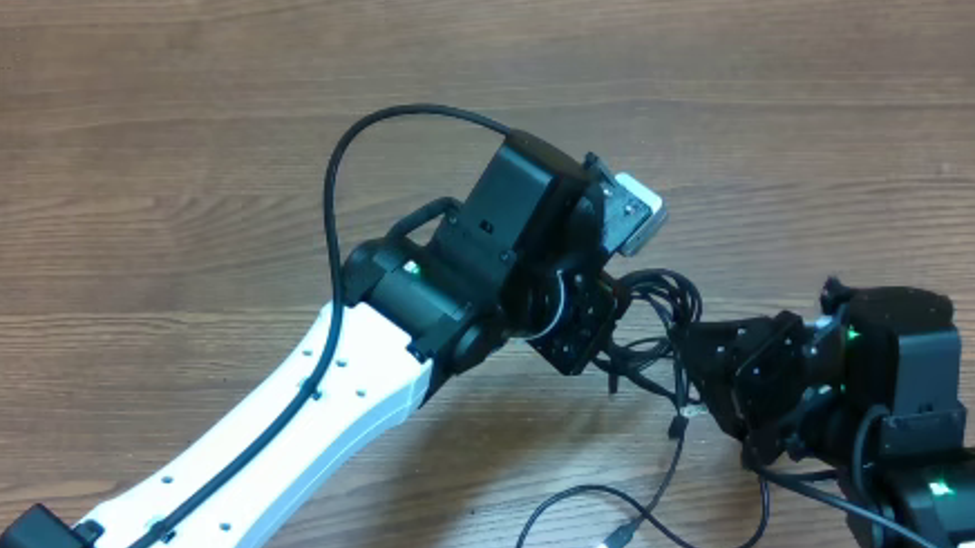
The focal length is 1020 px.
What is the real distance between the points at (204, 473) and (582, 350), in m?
0.297
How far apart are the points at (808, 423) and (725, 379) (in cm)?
6.1
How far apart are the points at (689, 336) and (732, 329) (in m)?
0.037
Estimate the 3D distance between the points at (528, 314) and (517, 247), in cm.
6.4
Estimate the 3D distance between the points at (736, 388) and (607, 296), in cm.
10.9
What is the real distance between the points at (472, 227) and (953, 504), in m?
0.301
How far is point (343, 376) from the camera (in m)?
0.493
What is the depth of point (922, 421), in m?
0.590
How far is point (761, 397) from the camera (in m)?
0.688
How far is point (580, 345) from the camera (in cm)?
67.2
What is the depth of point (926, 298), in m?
0.606
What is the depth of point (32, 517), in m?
0.423
